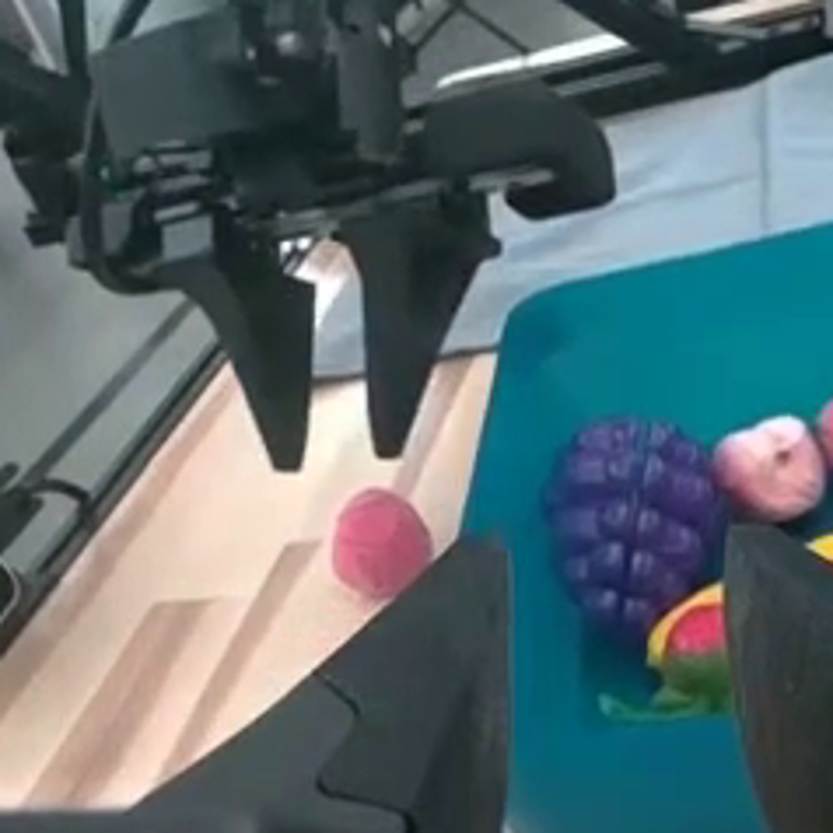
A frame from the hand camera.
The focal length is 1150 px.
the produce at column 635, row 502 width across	4.9 cm
